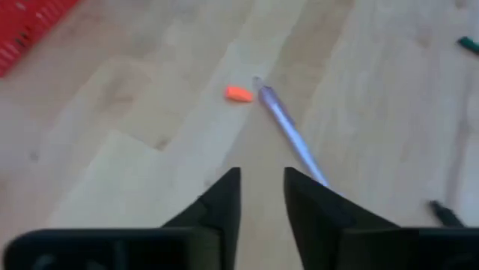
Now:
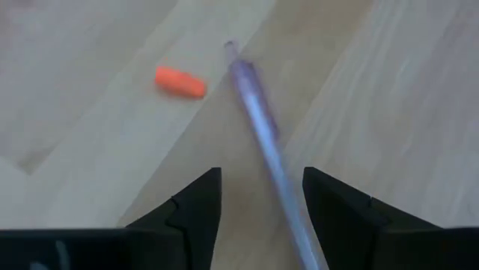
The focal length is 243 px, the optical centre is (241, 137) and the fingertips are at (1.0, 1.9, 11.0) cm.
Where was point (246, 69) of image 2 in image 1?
[268, 90]
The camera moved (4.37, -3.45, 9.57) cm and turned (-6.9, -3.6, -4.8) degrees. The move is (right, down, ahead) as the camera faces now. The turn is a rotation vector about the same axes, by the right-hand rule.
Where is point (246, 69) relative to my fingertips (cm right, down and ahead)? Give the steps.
In image 1: (268, 90)
Lens distortion: small
Corrected for the turn = (268, 90) rotated by (6.9, 3.6, 4.8) degrees = (290, 61)
Shift in x = 290 - 246 = 44 px
Pixels from centre = 290 - 241 = 49 px
Depth = (focal length * move right - pixels from centre * move ahead) / shift = (243 * 4.37 - 49 * 9.57) / 44 = (1061.91 - 468.93) / 44 = 592.98 / 44 = 13.5 cm
Right of the camera = (x - centre x) * depth / focal length = (246 - 241) * 13.5 / 243 = 0.3 cm
Down from the camera = (y - centre y) * depth / focal length = (69 - 137) * 13.5 / 243 = -3.8 cm
From the fingertips = (right, down, depth) - fingertips = (0.3, -3.8, 13.5) - (1.0, 1.9, 11.0) = (-0.7, -5.7, 2.5) cm
Is that point where the fingertips would close? no
